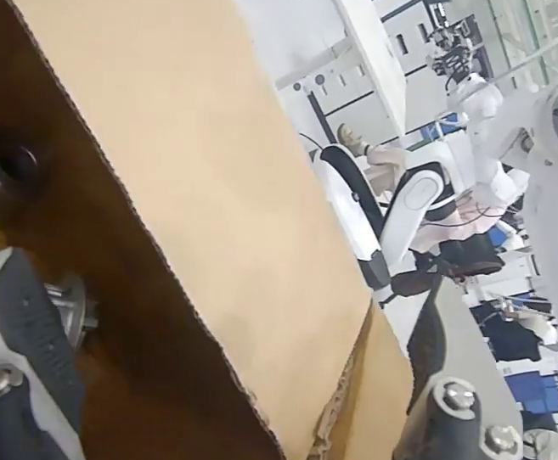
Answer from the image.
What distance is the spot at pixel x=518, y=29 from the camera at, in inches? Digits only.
240.0

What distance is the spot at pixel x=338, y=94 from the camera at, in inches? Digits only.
114.0

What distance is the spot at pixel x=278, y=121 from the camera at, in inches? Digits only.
8.0

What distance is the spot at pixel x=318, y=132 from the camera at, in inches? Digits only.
110.2

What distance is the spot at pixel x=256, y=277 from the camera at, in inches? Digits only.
6.1

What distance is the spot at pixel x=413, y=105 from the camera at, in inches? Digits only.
116.5

